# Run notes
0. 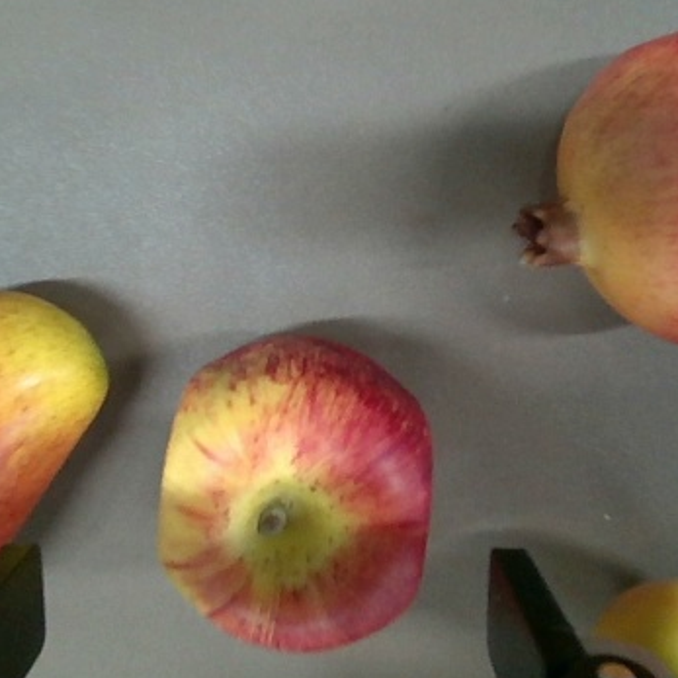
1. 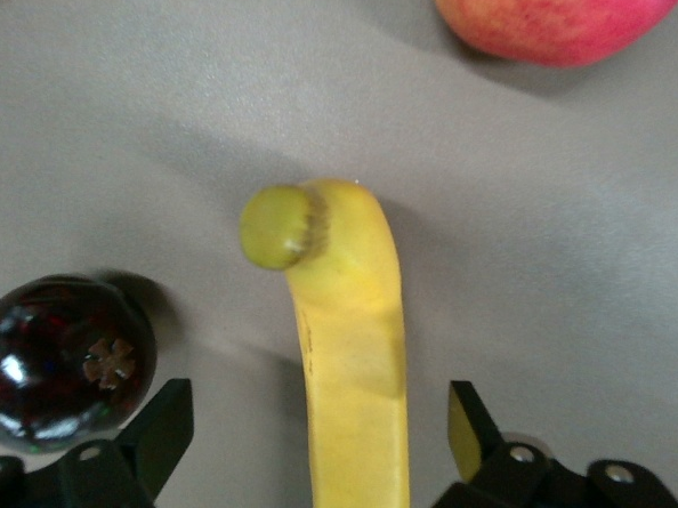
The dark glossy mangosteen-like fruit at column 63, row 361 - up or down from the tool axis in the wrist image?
Up
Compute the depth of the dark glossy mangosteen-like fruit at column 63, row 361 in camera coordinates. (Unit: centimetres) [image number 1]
14.0 cm
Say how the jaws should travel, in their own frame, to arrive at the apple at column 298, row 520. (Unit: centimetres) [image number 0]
Right 0.7 cm / up 1.4 cm / forward 0.3 cm
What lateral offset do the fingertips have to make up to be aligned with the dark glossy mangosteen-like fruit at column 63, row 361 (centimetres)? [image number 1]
Left 8.1 cm
